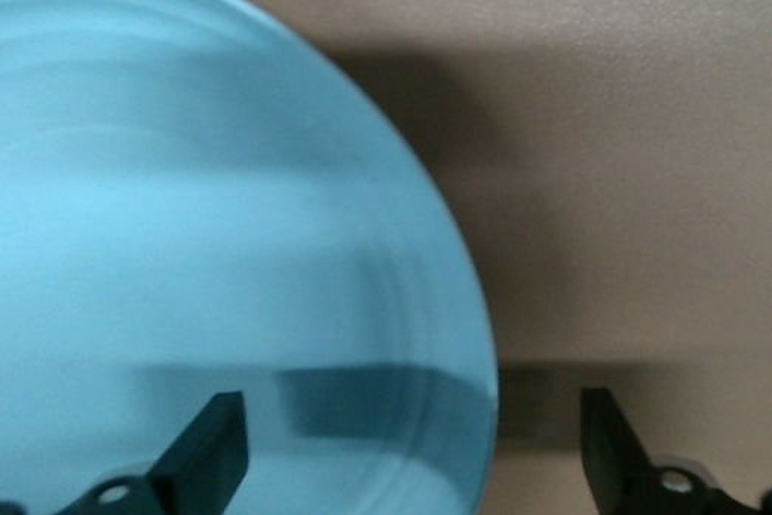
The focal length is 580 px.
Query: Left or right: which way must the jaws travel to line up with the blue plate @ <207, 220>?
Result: Should be left.
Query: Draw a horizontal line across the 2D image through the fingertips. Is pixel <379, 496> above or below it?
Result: Pixel <379, 496> appears below the fingertips in the 2D image.
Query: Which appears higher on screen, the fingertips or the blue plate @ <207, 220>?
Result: The blue plate @ <207, 220> is higher in the frame.
